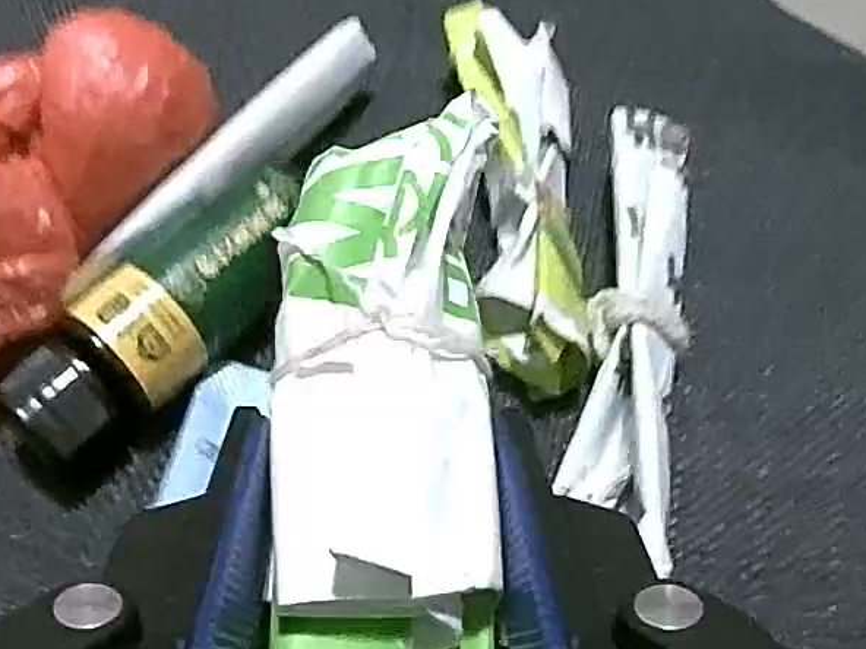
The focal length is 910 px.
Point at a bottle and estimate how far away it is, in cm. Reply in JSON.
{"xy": [190, 291], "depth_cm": 15.2}
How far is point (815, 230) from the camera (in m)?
0.19
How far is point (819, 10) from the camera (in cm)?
129.9
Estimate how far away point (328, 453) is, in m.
0.10
